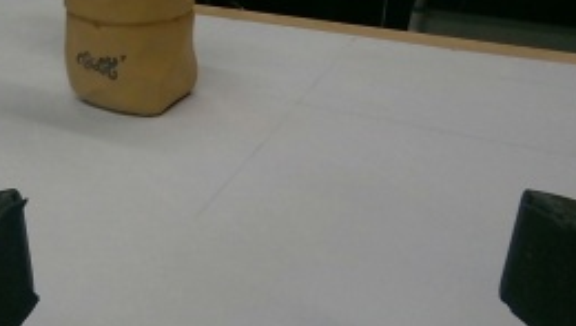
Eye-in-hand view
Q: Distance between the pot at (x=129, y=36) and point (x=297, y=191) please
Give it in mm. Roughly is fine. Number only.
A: 132
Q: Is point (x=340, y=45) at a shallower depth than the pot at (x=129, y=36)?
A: no
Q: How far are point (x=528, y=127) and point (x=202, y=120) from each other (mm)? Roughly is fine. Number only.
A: 195
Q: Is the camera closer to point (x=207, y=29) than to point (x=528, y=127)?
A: no
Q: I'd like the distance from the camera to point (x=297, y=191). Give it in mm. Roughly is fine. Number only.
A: 240
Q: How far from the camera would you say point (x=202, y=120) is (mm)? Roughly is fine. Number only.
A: 298
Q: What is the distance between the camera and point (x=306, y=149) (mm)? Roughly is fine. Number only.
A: 275
